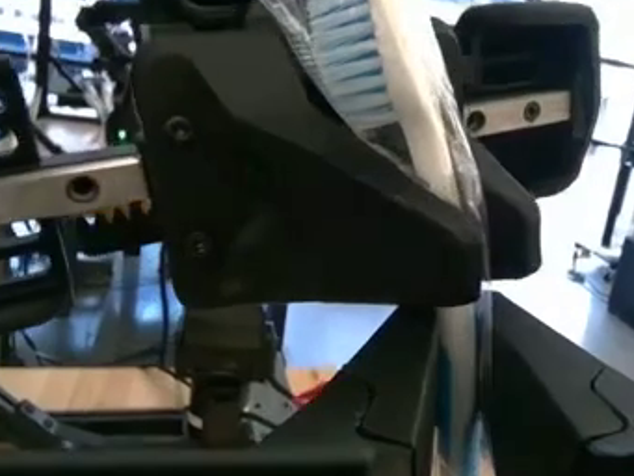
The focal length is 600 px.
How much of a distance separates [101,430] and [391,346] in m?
0.578

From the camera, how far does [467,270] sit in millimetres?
96

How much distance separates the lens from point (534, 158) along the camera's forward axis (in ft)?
0.599

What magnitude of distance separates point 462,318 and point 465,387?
0.035 feet

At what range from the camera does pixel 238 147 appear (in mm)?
115

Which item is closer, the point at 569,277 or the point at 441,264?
the point at 441,264

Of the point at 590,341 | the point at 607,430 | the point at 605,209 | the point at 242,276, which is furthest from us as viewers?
the point at 605,209

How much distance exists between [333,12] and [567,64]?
10.4 cm

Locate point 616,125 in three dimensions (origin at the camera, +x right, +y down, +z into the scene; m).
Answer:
(2.371, -0.892, 4.487)

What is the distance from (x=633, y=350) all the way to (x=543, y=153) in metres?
3.205

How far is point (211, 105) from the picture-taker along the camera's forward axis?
0.376 feet

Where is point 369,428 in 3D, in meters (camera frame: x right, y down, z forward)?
(0.005, 0.019, 0.061)

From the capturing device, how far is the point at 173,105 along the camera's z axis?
119 millimetres

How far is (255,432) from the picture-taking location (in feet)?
1.959

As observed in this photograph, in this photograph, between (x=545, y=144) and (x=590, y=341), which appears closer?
(x=545, y=144)

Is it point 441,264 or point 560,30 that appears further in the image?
point 560,30

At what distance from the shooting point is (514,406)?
80mm

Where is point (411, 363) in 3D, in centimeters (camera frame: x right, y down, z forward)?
(1.2, 1.6, 7.6)

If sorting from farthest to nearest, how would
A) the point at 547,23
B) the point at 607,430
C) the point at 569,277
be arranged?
the point at 569,277, the point at 547,23, the point at 607,430

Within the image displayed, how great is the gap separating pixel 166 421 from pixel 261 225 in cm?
54.6

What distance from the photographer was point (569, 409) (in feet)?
0.205

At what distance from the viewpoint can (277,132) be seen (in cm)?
10.9

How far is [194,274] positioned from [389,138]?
2.01 inches
